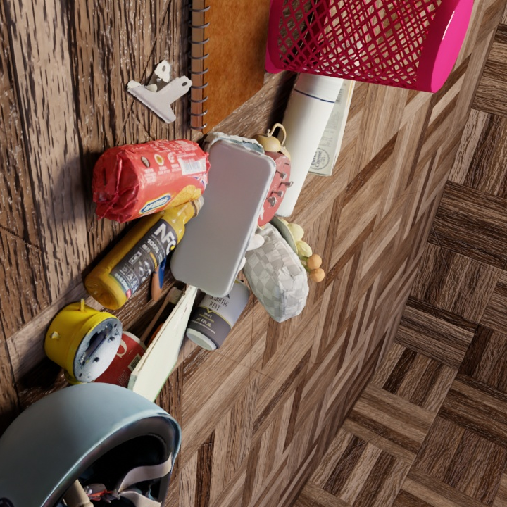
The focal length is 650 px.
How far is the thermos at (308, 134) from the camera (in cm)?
101.7
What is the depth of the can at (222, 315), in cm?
103.8
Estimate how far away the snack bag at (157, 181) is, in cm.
70.5
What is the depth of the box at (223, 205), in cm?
84.9
